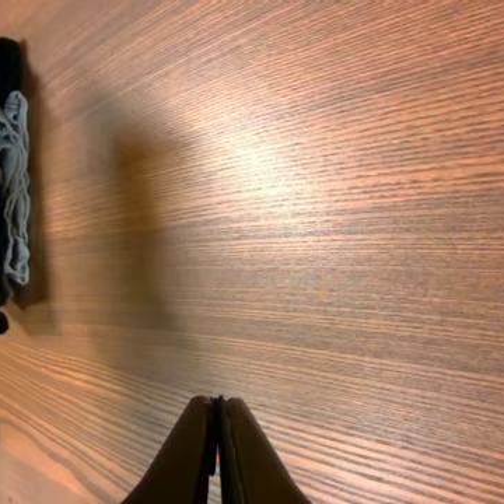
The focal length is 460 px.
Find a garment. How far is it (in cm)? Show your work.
Position in the image: (4, 119)
Edges: (4, 104), (11, 279)
Span in pixels = √((11 - 4)² + (279 - 104)²) = 175 px
True span ≈ 17.3 cm
Distance from the camera = focal length · true span / span in pixels = 460 · 17.3 / 175 = 45.5 cm
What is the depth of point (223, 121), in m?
0.285
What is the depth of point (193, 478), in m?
0.061
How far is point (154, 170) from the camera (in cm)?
33.3
